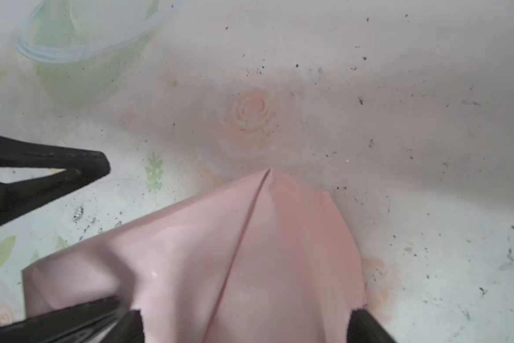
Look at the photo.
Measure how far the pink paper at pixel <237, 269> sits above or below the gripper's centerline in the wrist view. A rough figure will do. up by 0.01 m
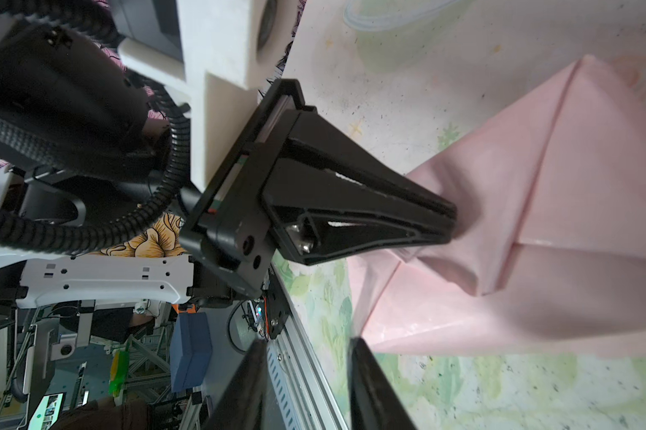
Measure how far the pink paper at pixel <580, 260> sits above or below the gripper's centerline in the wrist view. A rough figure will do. up by 0.03 m
